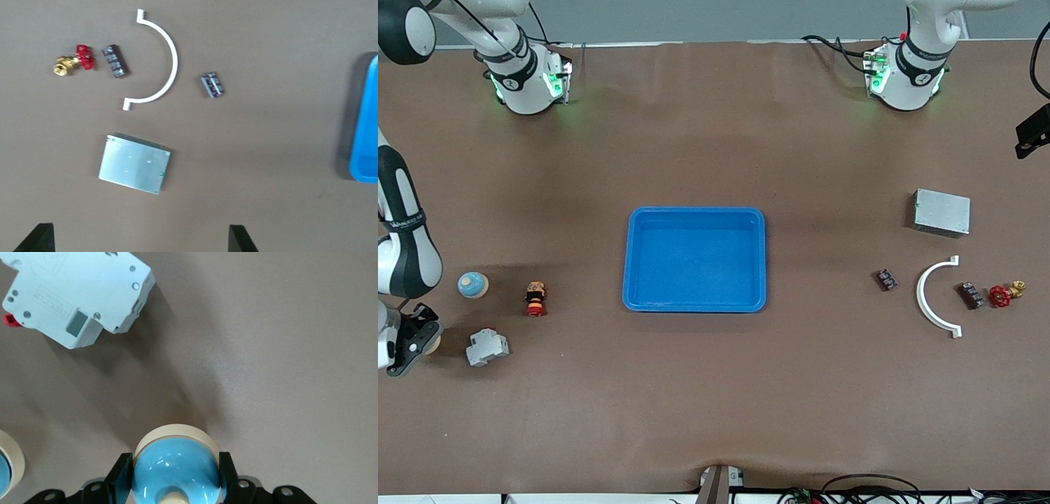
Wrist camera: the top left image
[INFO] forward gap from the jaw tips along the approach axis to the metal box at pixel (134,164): 44.5 centimeters.
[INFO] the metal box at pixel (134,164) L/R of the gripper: Left.
